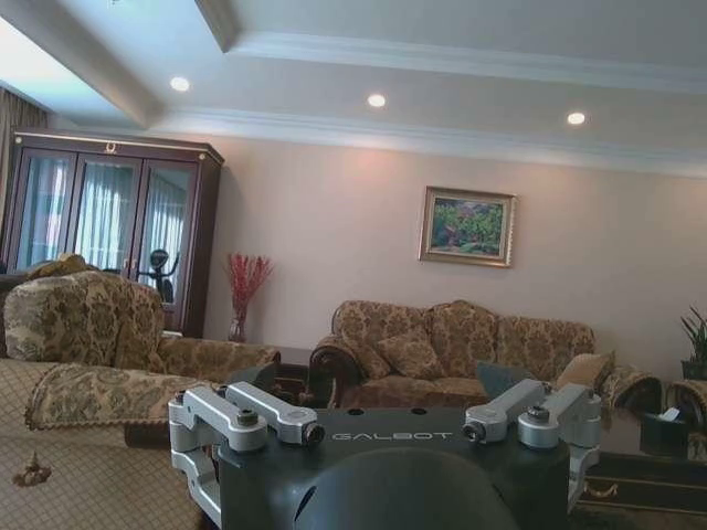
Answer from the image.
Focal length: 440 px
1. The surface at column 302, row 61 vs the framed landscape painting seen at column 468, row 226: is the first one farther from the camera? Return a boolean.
False
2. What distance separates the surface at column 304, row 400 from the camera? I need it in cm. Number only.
273.3
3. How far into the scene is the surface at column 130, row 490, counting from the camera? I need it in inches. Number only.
55.7
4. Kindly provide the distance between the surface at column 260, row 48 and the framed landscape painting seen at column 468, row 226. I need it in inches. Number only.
84.9
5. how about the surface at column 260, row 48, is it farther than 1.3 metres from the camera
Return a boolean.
True
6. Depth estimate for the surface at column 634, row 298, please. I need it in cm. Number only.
375.8
